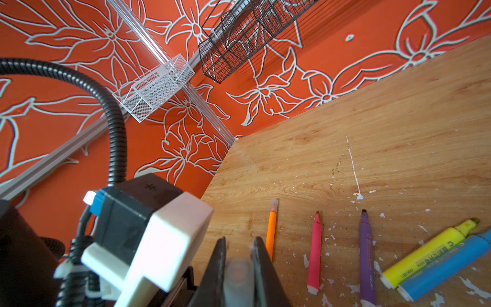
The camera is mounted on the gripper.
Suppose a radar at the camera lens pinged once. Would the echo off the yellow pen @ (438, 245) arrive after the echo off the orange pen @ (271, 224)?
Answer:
no
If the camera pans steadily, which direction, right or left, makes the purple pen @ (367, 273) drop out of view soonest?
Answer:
left
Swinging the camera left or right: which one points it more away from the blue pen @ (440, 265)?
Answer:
left
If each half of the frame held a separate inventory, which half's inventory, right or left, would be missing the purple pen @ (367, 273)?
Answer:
left
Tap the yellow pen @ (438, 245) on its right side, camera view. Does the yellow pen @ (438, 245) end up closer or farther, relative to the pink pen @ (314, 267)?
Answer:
closer
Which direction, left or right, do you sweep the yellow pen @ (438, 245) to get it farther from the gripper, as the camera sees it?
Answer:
right
